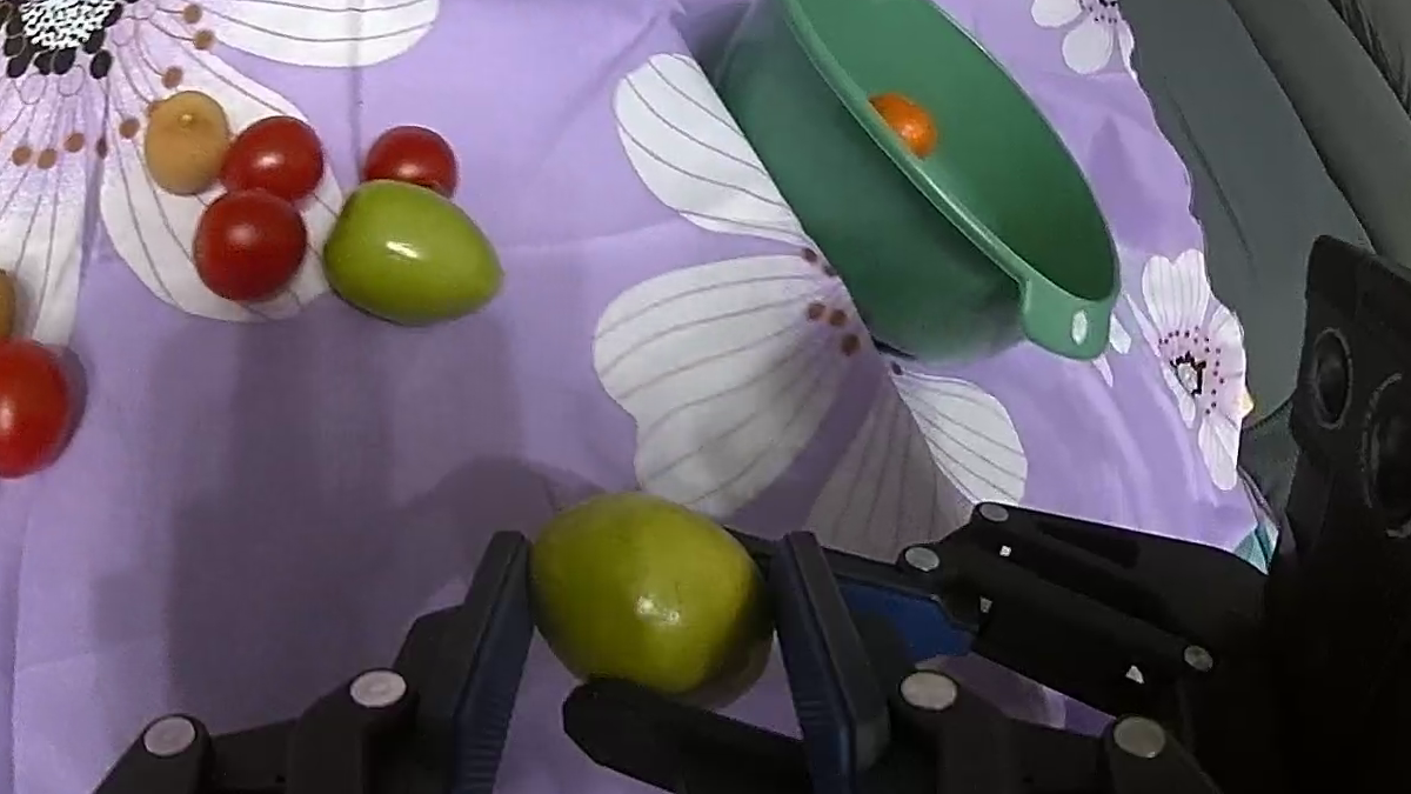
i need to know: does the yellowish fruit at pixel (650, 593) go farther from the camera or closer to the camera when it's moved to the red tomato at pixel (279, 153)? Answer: farther
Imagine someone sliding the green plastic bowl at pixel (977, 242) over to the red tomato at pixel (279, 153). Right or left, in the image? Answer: left
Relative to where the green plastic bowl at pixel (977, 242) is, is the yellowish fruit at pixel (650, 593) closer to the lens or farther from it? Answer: closer
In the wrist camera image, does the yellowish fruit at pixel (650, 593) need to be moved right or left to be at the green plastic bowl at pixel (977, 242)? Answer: right
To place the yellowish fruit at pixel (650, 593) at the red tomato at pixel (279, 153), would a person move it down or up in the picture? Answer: up
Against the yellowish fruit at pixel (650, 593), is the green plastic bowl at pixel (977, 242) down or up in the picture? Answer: up
